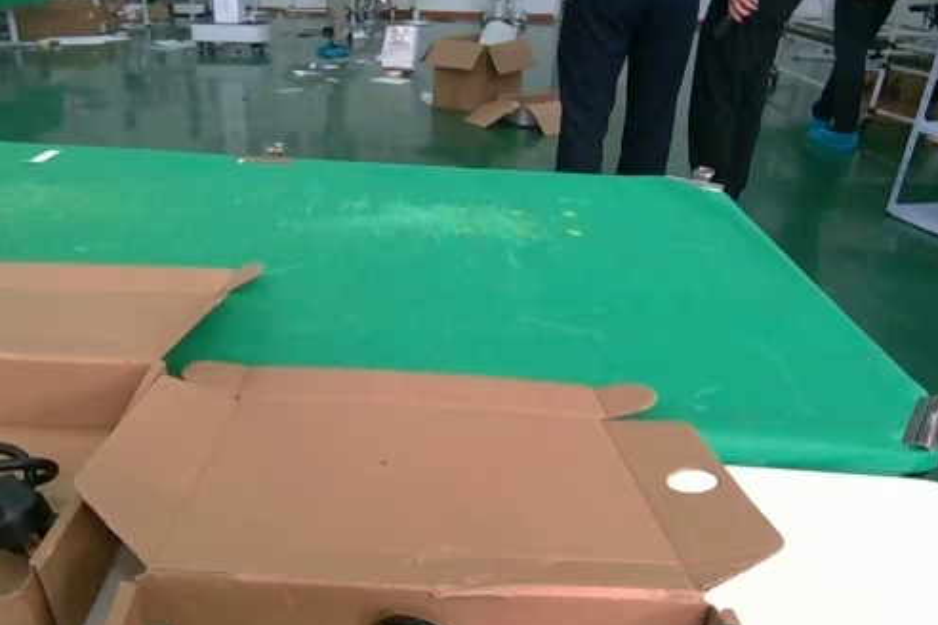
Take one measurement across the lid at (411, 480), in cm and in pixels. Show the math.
True size ≈ 31.7 cm
Edge pixels: (89, 463), (748, 499)
Size in the image = sqrt((748 - 89)^2 + (499 - 463)^2) = 660 px
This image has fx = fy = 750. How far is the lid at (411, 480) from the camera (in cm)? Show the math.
Depth = focal length * true size / size in the image = 750 * 31.7 / 660 = 36.0 cm
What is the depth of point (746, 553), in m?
0.327
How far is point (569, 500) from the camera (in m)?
0.372
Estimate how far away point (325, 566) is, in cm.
31.8
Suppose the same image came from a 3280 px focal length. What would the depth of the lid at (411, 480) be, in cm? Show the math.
Depth = focal length * true size / size in the image = 3280 * 31.7 / 660 = 157.5 cm
